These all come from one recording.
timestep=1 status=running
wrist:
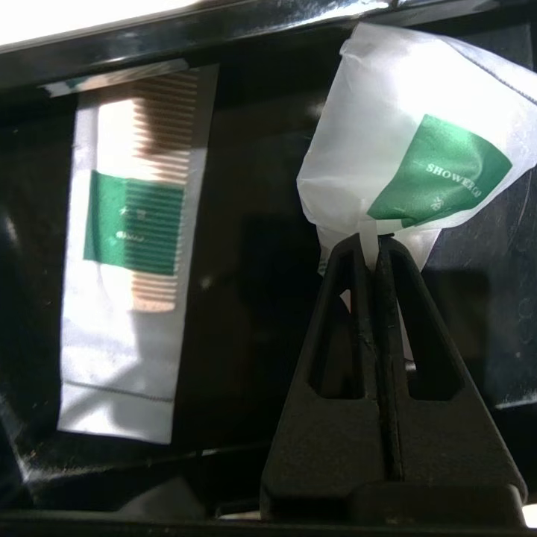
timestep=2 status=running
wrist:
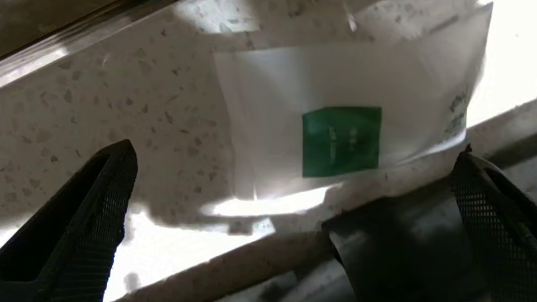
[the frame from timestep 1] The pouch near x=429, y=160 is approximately 4.7 centimetres in width.
